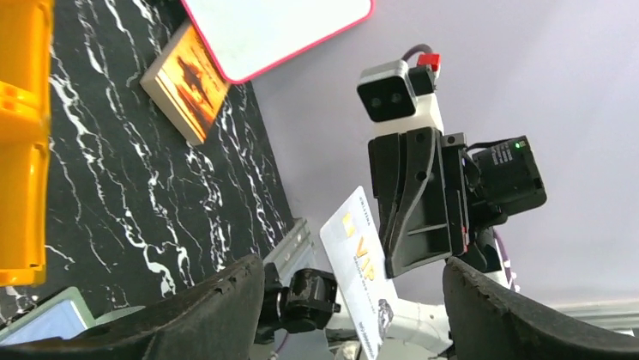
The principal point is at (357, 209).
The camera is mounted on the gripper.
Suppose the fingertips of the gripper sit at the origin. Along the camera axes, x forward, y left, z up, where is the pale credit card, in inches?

1.7, 0.1, 0.2

